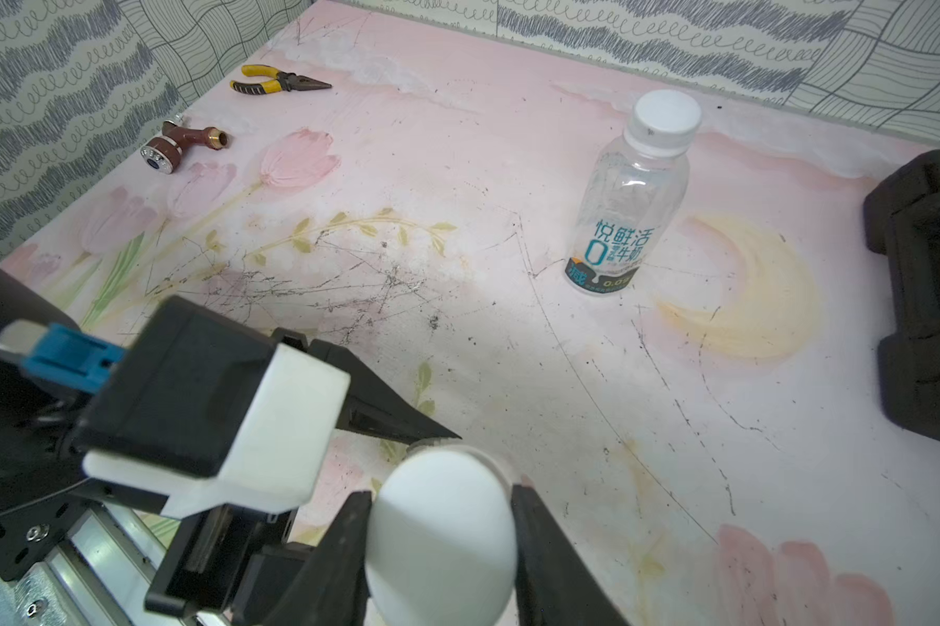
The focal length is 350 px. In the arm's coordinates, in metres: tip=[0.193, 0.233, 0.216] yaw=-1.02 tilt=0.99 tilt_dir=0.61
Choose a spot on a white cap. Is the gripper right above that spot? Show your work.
White cap: pixel (665, 121)
Spot straight below the gripper: (440, 507)
Error right in the picture ≈ 0.132 m
Error up in the picture ≈ 0.196 m
Picture right, in the arm's axes = (cos(yaw), sin(yaw)) = (cos(-1.02), sin(-1.02)) = (0.523, -0.852)
Picture up, in the arm's axes = (-sin(yaw), cos(yaw)) = (0.852, 0.523)
Move = error right × picture right + error up × picture up = 0.132 × (0.523, -0.852) + 0.196 × (0.852, 0.523) = (0.236, -0.010) m
Target = tip + move = (0.193, 0.233) + (0.236, -0.010) = (0.429, 0.223) m
Distance to move = √(0.236² + (-0.010)²) = 0.236 m
Lined up (within 0.02 m)? 0.236 ≥ 0.02, so no
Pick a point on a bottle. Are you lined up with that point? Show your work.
Bottle: pixel (637, 186)
Spot straight below the gripper: (440, 507)
Error right in the picture ≈ 0.127 m
Error up in the picture ≈ 0.186 m
Picture right, in the arm's axes = (cos(yaw), sin(yaw)) = (cos(-1.02), sin(-1.02)) = (0.523, -0.852)
Picture up, in the arm's axes = (-sin(yaw), cos(yaw)) = (0.852, 0.523)
Move = error right × picture right + error up × picture up = 0.127 × (0.523, -0.852) + 0.186 × (0.852, 0.523) = (0.225, -0.011) m
Target = tip + move = (0.193, 0.233) + (0.225, -0.011) = (0.418, 0.222) m
Distance to move = √(0.225² + (-0.011)²) = 0.225 m
Lined up (within 0.02 m)? 0.225 ≥ 0.02, so no
